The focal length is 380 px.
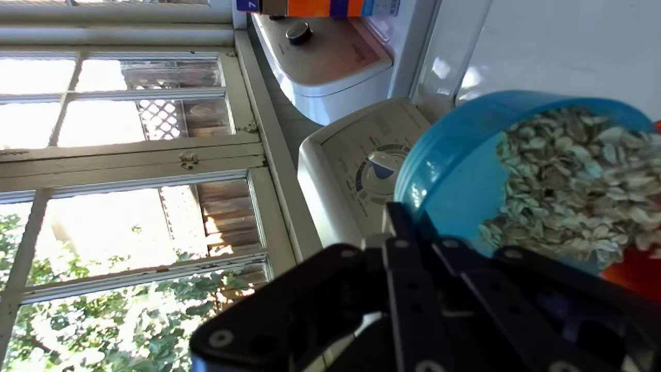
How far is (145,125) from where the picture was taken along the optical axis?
979 mm

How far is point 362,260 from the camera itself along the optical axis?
0.120 metres

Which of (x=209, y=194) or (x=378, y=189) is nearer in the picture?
(x=378, y=189)

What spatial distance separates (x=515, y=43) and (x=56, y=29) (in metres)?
1.271

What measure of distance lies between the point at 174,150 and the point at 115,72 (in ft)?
1.431

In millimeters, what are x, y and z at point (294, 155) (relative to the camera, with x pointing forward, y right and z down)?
(903, -93, -77)

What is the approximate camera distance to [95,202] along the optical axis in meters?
0.779

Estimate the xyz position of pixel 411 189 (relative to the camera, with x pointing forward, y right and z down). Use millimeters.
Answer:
(161, 33, 1)

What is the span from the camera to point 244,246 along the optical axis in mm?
749

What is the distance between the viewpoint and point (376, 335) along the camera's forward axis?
8.9cm

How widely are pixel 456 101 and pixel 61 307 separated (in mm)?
682

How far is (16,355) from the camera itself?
0.548 metres

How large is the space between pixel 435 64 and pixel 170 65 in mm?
969

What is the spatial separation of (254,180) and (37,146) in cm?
48.9

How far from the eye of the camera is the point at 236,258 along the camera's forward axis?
0.703 meters

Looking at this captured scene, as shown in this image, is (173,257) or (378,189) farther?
(173,257)

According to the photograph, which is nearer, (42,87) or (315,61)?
(315,61)

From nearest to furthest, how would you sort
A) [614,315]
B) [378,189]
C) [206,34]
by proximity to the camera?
[614,315] → [378,189] → [206,34]

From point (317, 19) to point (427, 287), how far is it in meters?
0.758

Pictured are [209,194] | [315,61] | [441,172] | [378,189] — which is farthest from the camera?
[209,194]

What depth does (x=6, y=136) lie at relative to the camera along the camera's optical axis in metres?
0.878

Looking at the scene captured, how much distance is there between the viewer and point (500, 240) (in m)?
0.204

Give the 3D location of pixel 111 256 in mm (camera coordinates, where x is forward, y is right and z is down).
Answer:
(688, -402, 125)
